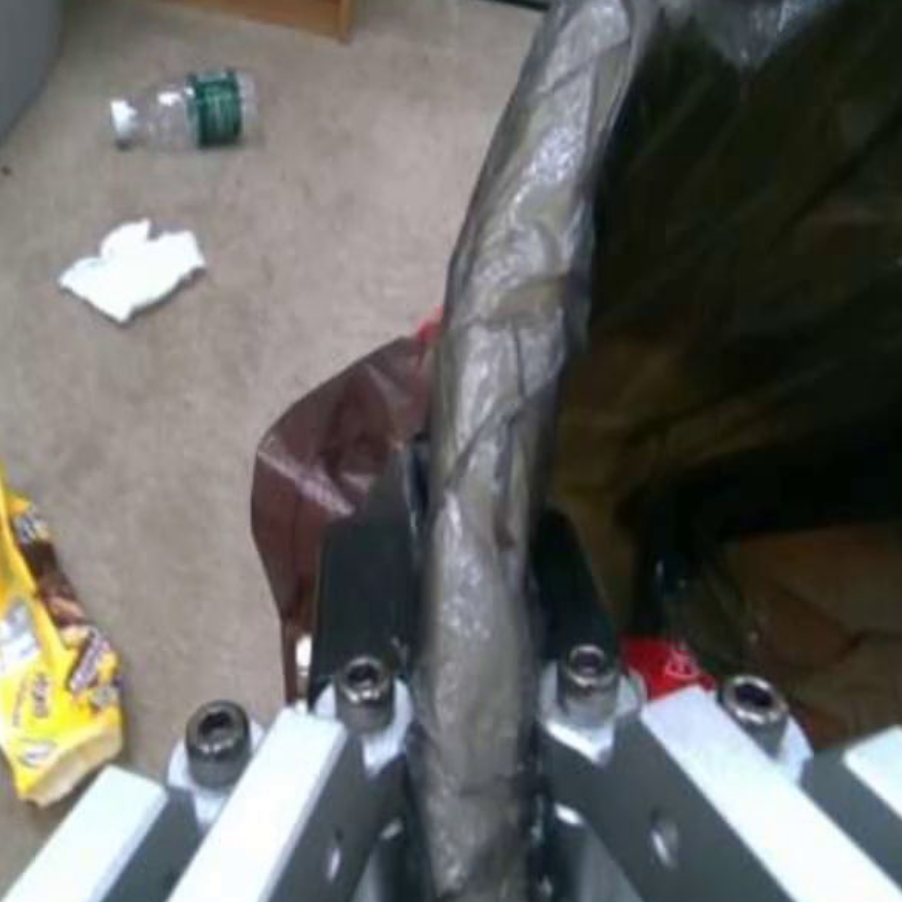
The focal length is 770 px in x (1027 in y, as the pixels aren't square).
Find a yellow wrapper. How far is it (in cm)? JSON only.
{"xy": [42, 651], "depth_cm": 45.9}
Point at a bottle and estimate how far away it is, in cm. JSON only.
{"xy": [184, 110], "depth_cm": 89.0}
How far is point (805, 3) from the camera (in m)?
0.125
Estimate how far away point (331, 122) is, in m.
1.004
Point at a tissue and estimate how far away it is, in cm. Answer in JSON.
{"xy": [132, 269], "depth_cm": 72.5}
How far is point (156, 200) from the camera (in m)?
0.816
